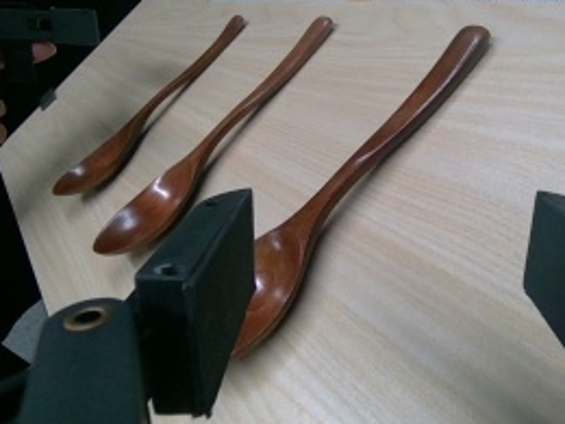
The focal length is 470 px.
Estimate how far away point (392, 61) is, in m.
0.23
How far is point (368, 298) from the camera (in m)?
0.16
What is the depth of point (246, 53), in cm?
33.1
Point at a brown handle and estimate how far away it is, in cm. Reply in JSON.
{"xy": [453, 68], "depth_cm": 19.5}
